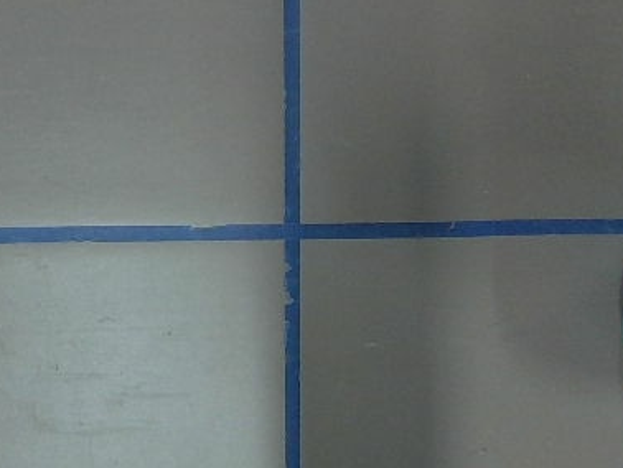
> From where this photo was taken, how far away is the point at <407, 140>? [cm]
48.7 cm
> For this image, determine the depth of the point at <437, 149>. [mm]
489 mm
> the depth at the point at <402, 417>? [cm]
50.2 cm
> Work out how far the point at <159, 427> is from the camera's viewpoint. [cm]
48.9 cm
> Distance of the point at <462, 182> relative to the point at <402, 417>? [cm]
15.7 cm
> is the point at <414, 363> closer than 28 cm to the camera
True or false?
False
